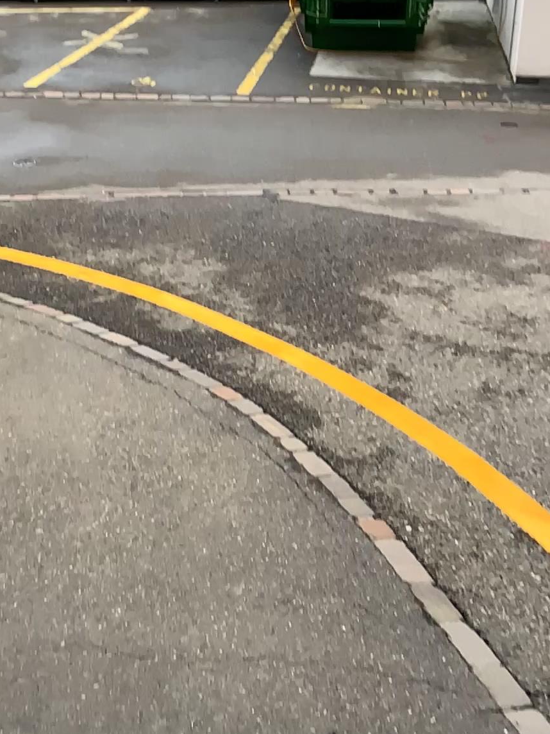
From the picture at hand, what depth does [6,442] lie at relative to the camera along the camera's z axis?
4329 mm

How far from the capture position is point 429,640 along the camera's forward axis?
128 inches

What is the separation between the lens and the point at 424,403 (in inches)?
187

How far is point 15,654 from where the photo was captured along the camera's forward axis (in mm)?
3166

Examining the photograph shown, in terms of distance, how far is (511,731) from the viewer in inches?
114

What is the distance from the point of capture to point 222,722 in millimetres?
2945

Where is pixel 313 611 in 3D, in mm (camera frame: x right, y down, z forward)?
(127, 796, 3382)

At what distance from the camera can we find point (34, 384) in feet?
15.8

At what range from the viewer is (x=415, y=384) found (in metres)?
4.90

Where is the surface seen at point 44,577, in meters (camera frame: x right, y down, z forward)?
(-0.78, 0.71, 3.51)

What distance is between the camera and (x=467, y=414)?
4.67 meters

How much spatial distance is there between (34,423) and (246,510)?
113 cm

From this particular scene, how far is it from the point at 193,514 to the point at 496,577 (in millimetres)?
1133

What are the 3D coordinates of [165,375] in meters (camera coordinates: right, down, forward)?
(-0.53, 0.04, 4.94)
